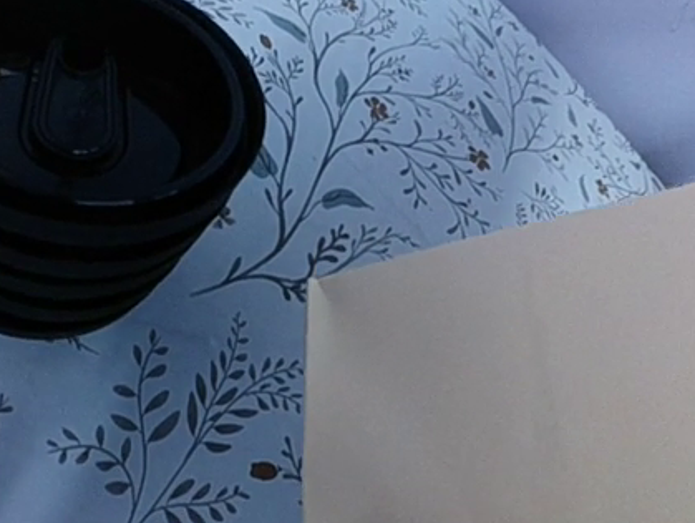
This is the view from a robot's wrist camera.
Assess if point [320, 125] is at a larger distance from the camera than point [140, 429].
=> yes
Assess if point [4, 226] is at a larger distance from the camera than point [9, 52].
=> no
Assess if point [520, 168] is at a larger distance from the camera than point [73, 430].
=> yes
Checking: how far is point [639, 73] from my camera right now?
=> 53.8 centimeters
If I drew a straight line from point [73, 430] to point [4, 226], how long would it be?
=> 7.4 centimeters
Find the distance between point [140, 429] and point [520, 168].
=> 28.7 centimeters
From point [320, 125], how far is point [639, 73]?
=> 45.4 centimeters
